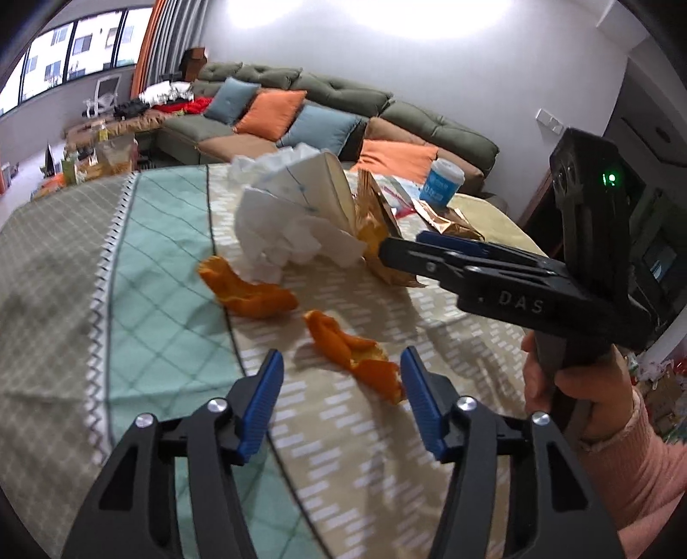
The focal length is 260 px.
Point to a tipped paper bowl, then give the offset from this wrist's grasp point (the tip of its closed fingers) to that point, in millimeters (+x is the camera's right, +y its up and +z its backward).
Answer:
(331, 189), offset (-9, 98, -35)

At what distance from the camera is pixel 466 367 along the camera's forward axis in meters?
0.18

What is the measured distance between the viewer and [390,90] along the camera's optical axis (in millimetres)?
1412

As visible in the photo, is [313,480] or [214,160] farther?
[214,160]

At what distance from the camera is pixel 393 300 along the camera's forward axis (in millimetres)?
209

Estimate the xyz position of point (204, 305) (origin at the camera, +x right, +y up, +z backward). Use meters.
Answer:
(-0.088, -0.012, -0.150)

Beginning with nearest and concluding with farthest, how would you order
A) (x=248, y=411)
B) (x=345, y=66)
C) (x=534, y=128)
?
(x=248, y=411), (x=534, y=128), (x=345, y=66)

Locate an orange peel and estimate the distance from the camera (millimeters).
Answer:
[352,351], 154 millimeters

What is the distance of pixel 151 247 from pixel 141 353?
0.09m

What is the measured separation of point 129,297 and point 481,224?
1.638 feet

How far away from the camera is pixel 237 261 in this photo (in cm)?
18.4

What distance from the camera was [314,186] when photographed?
6.39 inches

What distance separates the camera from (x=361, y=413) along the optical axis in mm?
133

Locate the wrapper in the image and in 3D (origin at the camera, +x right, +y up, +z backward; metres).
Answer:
(378, 228), at (0.025, 0.043, -0.195)

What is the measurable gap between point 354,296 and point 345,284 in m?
0.01

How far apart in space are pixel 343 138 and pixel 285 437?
58.96 inches

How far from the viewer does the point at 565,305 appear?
3.32 inches

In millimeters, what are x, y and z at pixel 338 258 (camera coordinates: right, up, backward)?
(-5, 21, -199)

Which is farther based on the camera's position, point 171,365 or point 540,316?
point 171,365

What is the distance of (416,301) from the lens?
218 millimetres
